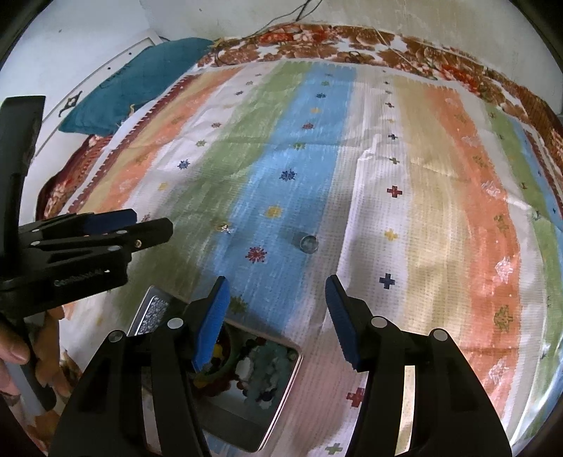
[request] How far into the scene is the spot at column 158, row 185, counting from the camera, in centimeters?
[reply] 32.2 centimeters
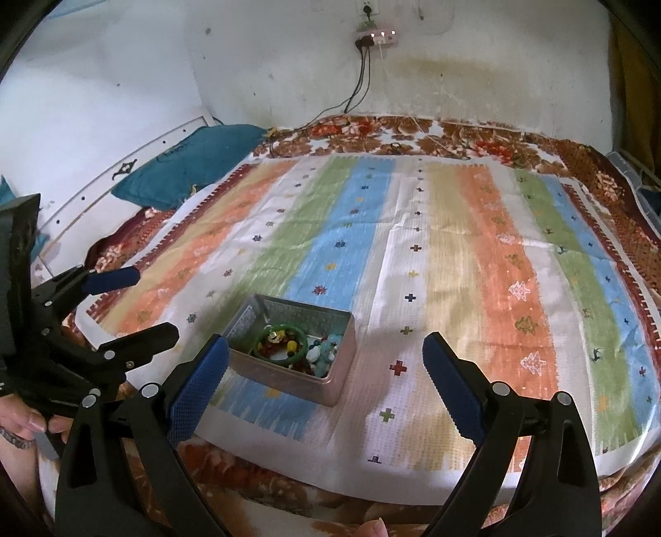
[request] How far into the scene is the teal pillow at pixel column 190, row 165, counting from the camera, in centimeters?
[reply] 82.7 centimeters
